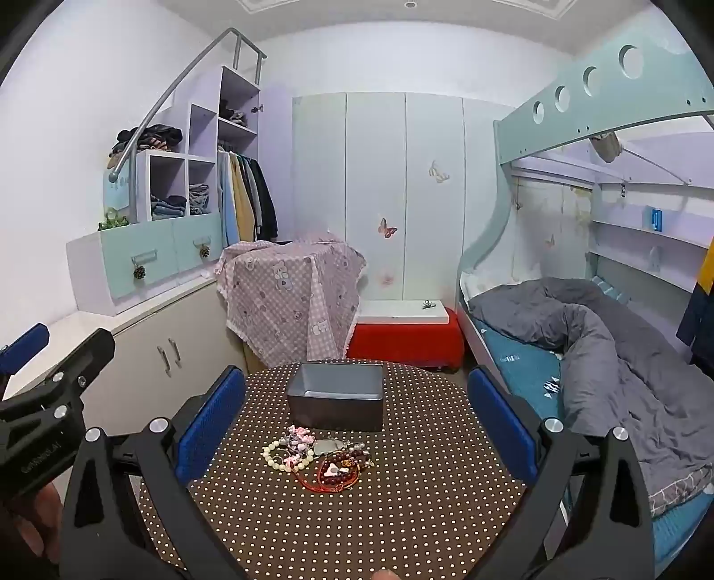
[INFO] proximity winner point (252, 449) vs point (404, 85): point (252, 449)
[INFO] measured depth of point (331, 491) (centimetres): 27.7
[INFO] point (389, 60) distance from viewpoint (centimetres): 139.8
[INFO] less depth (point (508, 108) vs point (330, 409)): point (330, 409)
